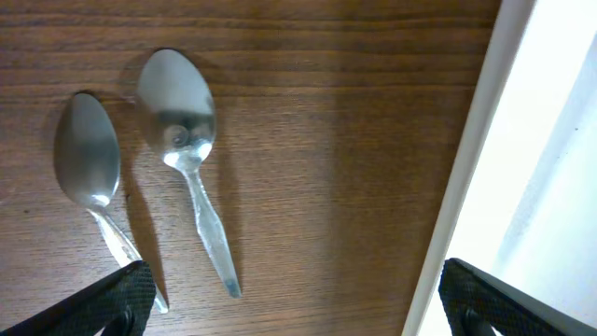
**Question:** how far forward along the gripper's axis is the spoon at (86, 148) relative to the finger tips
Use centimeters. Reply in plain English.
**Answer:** In the pointing direction, the distance still to close between the jaws and the spoon at (86, 148) is 3.5 cm.

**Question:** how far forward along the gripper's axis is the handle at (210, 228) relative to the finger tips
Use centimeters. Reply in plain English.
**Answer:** In the pointing direction, the distance still to close between the jaws and the handle at (210, 228) is 5.2 cm.

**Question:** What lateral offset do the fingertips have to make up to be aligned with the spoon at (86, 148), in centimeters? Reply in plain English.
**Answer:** The horizontal offset in the image from the tool tip to the spoon at (86, 148) is 8.0 cm left.

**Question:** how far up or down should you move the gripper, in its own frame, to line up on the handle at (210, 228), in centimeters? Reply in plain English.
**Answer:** In the gripper frame, the vertical correction needed to align with the handle at (210, 228) is 2.1 cm down.

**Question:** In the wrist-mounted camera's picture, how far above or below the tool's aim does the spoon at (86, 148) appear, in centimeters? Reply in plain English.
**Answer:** Relative to where the jaws point in the wrist view, the spoon at (86, 148) is 2.9 cm up.

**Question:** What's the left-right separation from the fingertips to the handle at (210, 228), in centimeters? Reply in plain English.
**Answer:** The horizontal offset in the image from the tool tip to the handle at (210, 228) is 4.4 cm left.

